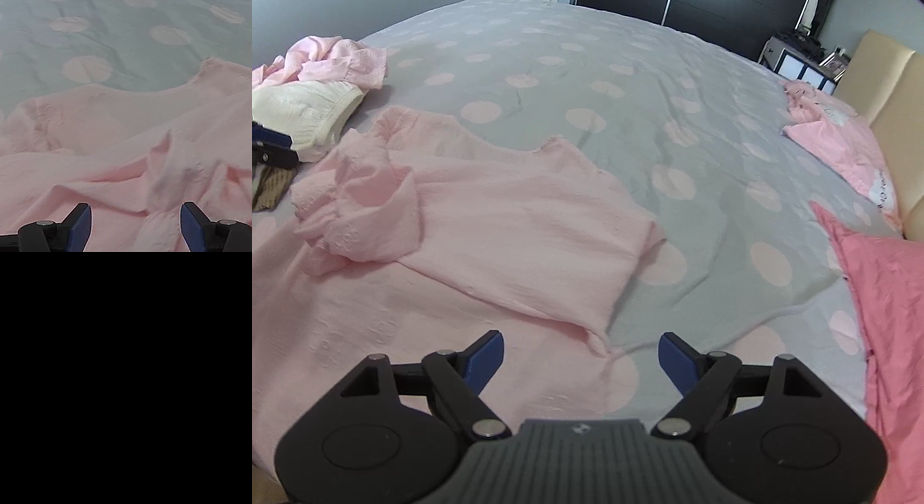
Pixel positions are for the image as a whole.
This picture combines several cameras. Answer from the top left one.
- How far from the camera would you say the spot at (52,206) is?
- 9.9 in
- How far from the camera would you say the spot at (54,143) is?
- 13.5 in
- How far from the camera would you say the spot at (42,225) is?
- 3.9 in
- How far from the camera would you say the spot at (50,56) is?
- 18.8 in
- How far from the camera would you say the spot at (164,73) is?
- 18.1 in
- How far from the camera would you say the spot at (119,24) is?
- 21.9 in
